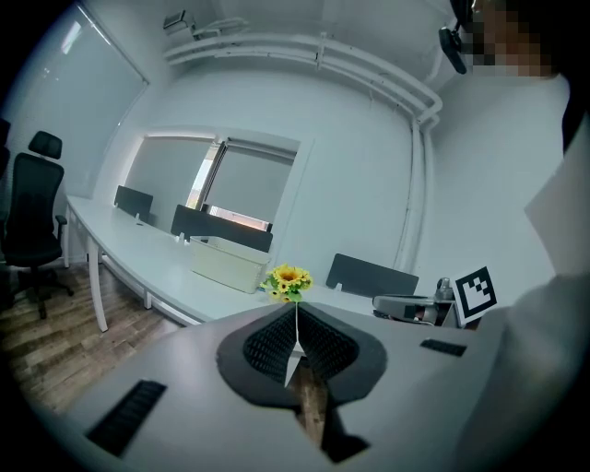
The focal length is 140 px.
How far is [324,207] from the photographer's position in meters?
1.01

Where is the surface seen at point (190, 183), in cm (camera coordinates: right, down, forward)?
(-96.1, -47.8, 107.2)

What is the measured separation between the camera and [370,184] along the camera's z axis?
103.0 centimetres

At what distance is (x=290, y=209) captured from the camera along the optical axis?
980 millimetres

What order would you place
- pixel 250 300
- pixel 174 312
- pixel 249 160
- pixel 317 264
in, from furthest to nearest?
1. pixel 249 160
2. pixel 317 264
3. pixel 250 300
4. pixel 174 312

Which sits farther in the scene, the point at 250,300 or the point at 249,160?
the point at 249,160

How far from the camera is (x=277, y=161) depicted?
117.4 cm

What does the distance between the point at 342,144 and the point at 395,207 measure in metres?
0.71

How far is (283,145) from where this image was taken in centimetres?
108.5

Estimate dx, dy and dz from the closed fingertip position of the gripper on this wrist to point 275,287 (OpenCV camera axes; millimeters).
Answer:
(-73, 121, 341)

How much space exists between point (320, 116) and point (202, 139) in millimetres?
1162

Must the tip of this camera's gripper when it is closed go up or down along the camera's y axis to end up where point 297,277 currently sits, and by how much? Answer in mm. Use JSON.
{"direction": "down", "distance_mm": 90}

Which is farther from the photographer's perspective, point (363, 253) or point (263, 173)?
point (263, 173)

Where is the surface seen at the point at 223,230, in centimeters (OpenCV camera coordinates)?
(-47.6, -3.0, 87.9)

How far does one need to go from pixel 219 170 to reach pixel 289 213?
32.33 inches

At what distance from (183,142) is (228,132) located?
1.871ft

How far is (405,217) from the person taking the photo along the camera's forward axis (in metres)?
1.05

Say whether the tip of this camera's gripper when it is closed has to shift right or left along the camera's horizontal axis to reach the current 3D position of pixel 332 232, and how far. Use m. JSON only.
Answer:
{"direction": "right", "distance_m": 0.272}

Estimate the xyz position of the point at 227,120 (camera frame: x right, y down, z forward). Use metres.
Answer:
(-0.599, -1.031, 0.963)

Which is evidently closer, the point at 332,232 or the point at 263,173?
the point at 332,232

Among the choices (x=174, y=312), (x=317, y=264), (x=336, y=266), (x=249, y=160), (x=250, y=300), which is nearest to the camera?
(x=174, y=312)

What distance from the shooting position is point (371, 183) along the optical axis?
40.57 inches

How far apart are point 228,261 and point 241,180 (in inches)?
35.66

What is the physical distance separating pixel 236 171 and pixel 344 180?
3.095 feet

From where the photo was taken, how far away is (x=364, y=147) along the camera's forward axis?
1.03 metres

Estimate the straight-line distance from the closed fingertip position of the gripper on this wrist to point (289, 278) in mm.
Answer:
383

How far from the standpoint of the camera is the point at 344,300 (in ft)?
2.42
